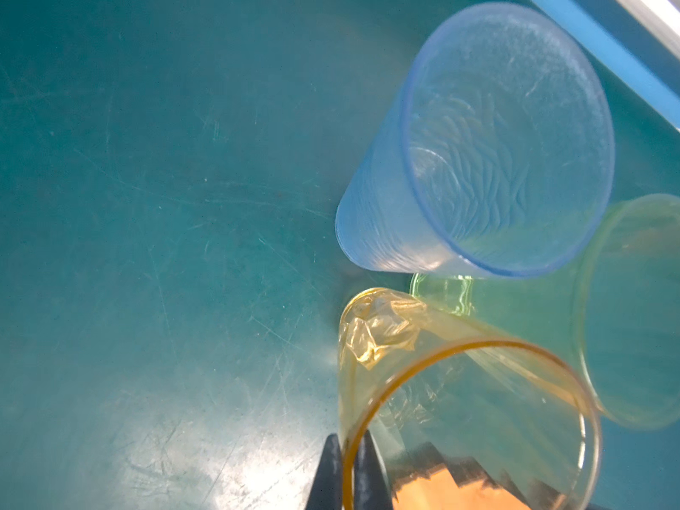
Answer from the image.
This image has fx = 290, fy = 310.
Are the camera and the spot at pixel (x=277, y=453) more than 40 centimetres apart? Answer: No
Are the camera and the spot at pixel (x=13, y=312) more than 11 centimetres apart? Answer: Yes
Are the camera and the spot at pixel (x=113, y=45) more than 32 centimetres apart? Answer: No
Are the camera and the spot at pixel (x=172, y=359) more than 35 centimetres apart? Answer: No
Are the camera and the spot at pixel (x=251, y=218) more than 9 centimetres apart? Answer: Yes
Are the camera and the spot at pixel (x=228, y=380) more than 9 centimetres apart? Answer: Yes
